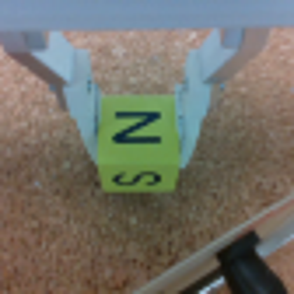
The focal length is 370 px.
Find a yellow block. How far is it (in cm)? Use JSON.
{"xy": [138, 148], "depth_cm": 16.5}
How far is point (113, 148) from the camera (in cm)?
16.4
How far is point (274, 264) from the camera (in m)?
0.375
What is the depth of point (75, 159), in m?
0.196
